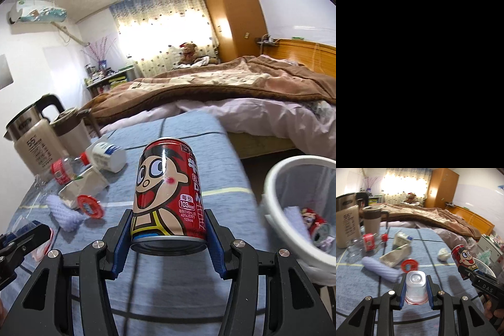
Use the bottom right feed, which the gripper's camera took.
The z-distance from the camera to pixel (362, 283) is 15 centimeters.
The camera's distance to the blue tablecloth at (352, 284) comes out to 13 centimeters.
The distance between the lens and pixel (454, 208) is 170 centimeters.
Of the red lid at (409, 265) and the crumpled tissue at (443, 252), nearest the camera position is the red lid.
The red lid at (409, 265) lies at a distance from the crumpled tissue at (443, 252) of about 13 centimeters.
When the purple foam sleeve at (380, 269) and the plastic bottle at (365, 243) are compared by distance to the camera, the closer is the purple foam sleeve.
